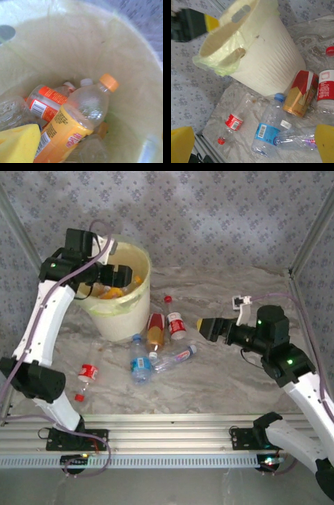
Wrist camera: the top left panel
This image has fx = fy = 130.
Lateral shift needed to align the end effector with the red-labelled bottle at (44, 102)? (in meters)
Approximately 0.100 meters left.
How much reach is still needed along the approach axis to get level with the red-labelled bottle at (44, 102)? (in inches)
About 5.1 inches along the axis.
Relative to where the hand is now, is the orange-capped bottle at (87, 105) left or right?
Left, that's it.
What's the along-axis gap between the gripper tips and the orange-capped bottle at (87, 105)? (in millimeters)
90 millimeters in the pointing direction.
